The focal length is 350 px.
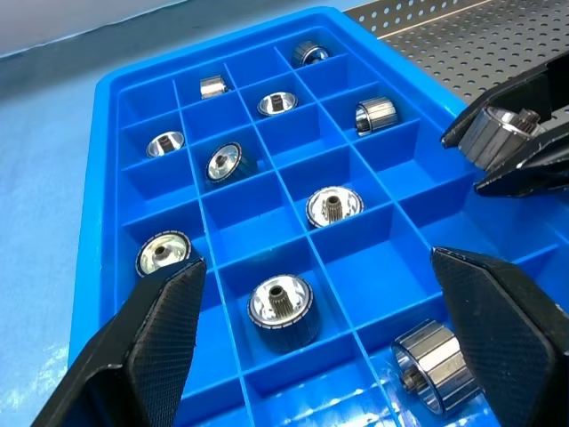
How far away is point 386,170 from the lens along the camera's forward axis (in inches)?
9.75

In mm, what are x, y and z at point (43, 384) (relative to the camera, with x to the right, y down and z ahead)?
(-138, 96, 197)

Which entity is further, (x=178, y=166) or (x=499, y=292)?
(x=178, y=166)

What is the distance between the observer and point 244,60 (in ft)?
1.04

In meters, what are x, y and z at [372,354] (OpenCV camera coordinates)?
(0.042, 0.068, 0.173)

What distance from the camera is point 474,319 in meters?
0.08

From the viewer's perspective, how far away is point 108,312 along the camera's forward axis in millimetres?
161

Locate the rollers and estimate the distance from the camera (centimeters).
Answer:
(282, 305), 17.2 centimeters

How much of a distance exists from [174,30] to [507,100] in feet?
1.50

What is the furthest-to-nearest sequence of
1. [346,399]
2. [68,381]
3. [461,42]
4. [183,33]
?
[183,33], [461,42], [346,399], [68,381]

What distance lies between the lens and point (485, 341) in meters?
0.08

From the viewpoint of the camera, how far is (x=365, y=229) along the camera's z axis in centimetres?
19.8

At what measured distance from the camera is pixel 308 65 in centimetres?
29.2

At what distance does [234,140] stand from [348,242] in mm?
116

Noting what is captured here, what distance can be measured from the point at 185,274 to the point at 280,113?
0.21 metres

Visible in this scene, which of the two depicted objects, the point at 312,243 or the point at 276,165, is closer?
the point at 312,243

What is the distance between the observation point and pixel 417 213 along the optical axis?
7.96 inches

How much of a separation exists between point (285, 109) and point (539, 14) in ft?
1.01
